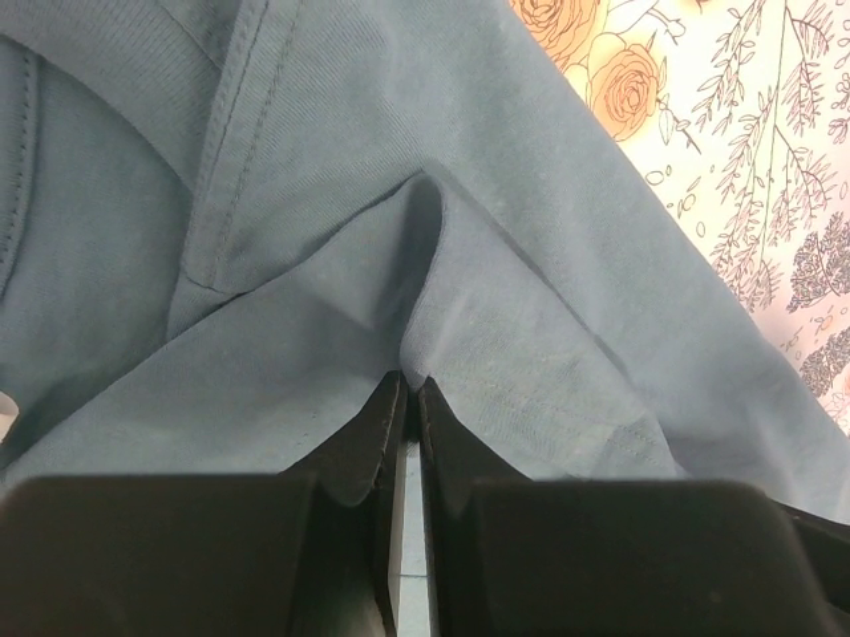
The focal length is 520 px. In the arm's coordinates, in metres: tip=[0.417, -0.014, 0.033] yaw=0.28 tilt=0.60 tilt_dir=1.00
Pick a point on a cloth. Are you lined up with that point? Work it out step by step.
Cloth: at (423, 285)
Where the gripper would land if lowered vertically: (398, 372)
Gap right in the image: about 0.008 m
Gap up in the image: about 0.027 m
Image right, in the arm's axes = (cos(yaw), sin(yaw)) = (cos(0.28), sin(0.28)) = (0.961, 0.276)
Image up, in the arm's axes = (-sin(yaw), cos(yaw)) = (-0.276, 0.961)
Move = gap right * image right + gap up * image up = 0.008 * (0.961, 0.276) + 0.027 * (-0.276, 0.961) = (0.000, 0.028) m
Goal = tip + move = (0.417, -0.014) + (0.000, 0.028) = (0.417, 0.014) m
Length of the move = sqrt(0.000^2 + 0.028^2) = 0.028 m
Lined up (within 0.02 m)? 0.028 >= 0.02, so no
